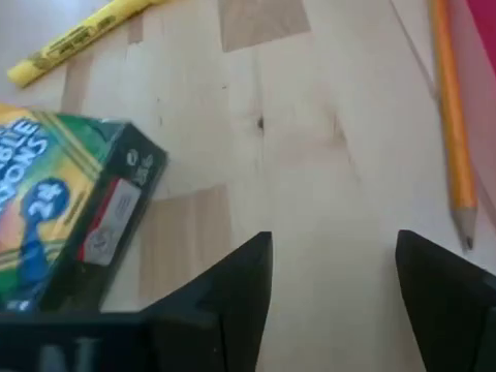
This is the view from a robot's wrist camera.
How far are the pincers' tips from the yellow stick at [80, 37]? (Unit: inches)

It's 7.7 inches.

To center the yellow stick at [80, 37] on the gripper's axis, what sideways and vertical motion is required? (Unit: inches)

It's 5.5 inches to the left and 2.8 inches up.

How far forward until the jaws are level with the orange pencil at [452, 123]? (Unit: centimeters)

About 4.2 centimeters along the axis.

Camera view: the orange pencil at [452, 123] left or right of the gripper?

For the orange pencil at [452, 123], it's right.

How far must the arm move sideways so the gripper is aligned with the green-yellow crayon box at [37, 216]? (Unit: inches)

3.7 inches to the left, more or less.

